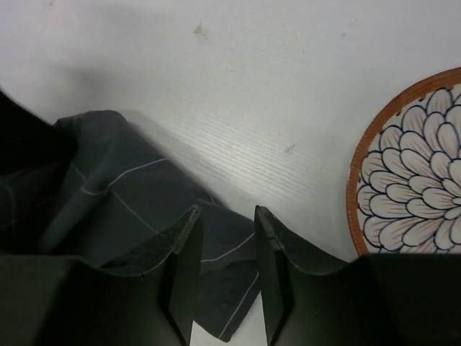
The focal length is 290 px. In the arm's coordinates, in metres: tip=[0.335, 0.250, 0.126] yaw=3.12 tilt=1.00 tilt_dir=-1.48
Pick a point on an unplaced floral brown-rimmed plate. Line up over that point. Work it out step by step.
Unplaced floral brown-rimmed plate: at (404, 184)
Spot straight below the gripper: (252, 211)
Offset right in the picture ≈ 0.127 m
Offset up in the picture ≈ 0.021 m
Picture right, in the arm's axes = (cos(yaw), sin(yaw)) = (cos(3.12), sin(3.12)) = (-1.000, 0.022)
Picture up, in the arm's axes = (-sin(yaw), cos(yaw)) = (-0.022, -1.000)
Move = offset right * picture right + offset up * picture up = 0.127 * (-1.000, 0.022) + 0.021 * (-0.022, -1.000) = (-0.127, -0.018) m
Target = tip + move = (0.335, 0.250) + (-0.127, -0.018) = (0.208, 0.232) m
Distance to move = sqrt((-0.127)^2 + (-0.018)^2) = 0.128 m
Lined up to begin with (within 0.02 m)? 0.128 >= 0.02, so no
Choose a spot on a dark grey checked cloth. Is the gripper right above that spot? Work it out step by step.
Dark grey checked cloth: at (98, 205)
Spot straight below the gripper: (252, 211)
Offset right in the picture ≈ -0.139 m
Offset up in the picture ≈ 0.006 m
Picture right, in the arm's axes = (cos(yaw), sin(yaw)) = (cos(3.12), sin(3.12)) = (-1.000, 0.022)
Picture up, in the arm's axes = (-sin(yaw), cos(yaw)) = (-0.022, -1.000)
Move = offset right * picture right + offset up * picture up = -0.139 * (-1.000, 0.022) + 0.006 * (-0.022, -1.000) = (0.139, -0.009) m
Target = tip + move = (0.335, 0.250) + (0.139, -0.009) = (0.474, 0.241) m
Distance to move = sqrt(0.139^2 + (-0.009)^2) = 0.139 m
Lined up (within 0.02 m)? 0.139 >= 0.02, so no
